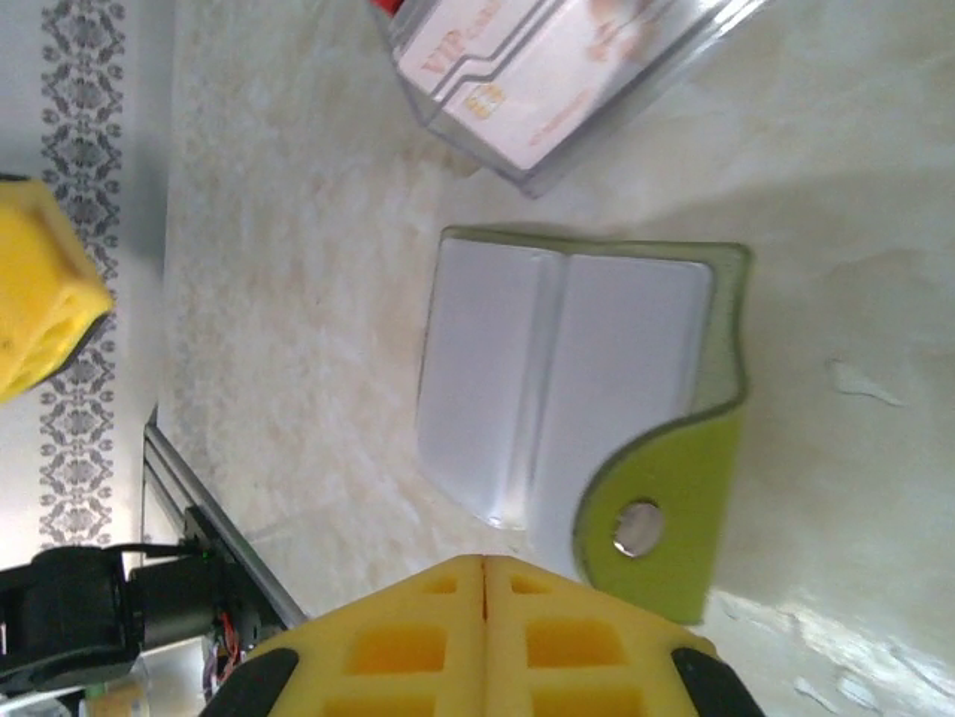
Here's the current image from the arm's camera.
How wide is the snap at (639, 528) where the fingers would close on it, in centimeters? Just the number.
1.1
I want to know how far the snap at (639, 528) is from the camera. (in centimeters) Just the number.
14.0
